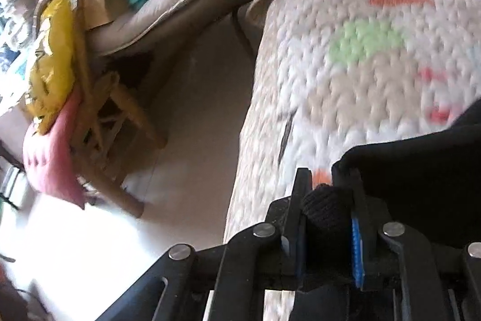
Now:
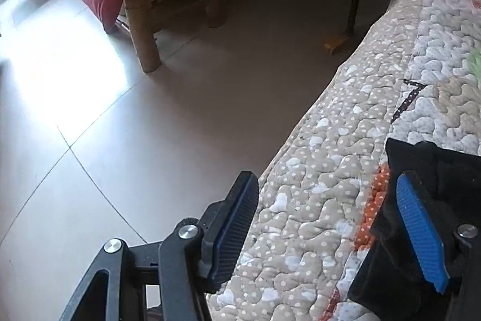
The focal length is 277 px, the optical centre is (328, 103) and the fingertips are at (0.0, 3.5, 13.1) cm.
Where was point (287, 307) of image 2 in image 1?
out of view
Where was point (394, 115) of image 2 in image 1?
[278, 158]
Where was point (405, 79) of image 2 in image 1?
[278, 116]
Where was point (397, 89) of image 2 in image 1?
[274, 132]
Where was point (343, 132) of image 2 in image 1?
[252, 195]
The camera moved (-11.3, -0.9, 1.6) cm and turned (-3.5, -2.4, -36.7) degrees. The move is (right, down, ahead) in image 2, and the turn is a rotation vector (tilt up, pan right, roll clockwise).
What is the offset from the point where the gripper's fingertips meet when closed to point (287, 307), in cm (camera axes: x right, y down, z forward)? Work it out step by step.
In image 1: out of view, so can't triangulate
Depth ≈ 13.9 cm
Right of the camera ≈ -2.6 cm
Down from the camera ≈ 12.9 cm
From the fingertips = (right, down, depth) - fingertips = (-2.6, 12.9, 13.9) - (0.0, 3.5, 13.1) = (-2.6, 9.4, 0.8) cm
Between the fingers? no
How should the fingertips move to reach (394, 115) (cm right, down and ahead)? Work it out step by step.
In image 1: (278, 158)
Lens distortion: small
Without the rotation = (278, 158) rotated by (3.5, 2.4, 36.7) degrees = (272, 105)
Shift in x = 272 - 394 = -122 px
Pixels from centre = 272 - 328 = -56 px
Depth = (focal length · move right - pixels from centre · move ahead) / shift = (277 · (-11.3) - (-56) · 1.6) / (-122) = (-3130.1 - (-89.6)) / (-122) = -3040.5 / (-122) = 24.9 cm
Right of the camera = (x - centre x) · depth / focal length = (394 - 328) · 24.9 / 277 = 5.9 cm
Down from the camera = (y - centre y) · depth / focal length = (115 - 103) · 24.9 / 277 = 1.1 cm
From the fingertips = (right, down, depth) - fingertips = (5.9, 1.1, 24.9) - (0.0, 3.5, 13.1) = (5.9, -2.4, 11.8) cm
Between the fingers? no
